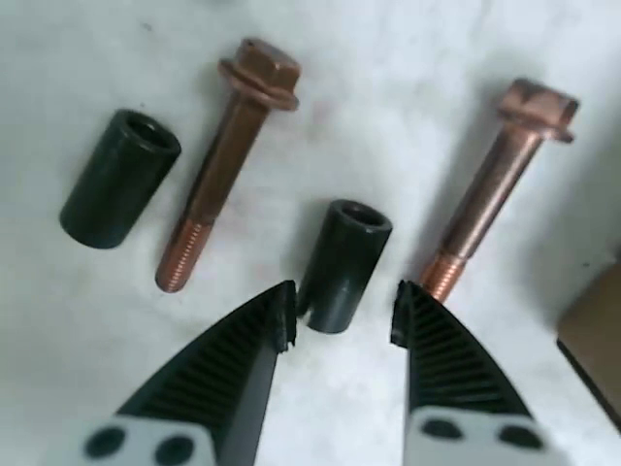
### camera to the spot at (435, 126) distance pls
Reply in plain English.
Around 11.3 centimeters.

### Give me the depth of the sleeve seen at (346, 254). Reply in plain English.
I'd estimate 11.7 centimeters.

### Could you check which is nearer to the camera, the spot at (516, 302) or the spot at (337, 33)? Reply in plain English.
Going with the spot at (337, 33).

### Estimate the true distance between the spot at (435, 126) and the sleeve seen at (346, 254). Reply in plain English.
Best guess: 4.0 centimeters.

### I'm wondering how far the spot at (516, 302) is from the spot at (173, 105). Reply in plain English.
I'd say 11.2 centimeters.

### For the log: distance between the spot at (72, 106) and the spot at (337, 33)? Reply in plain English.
I get 7.1 centimeters.

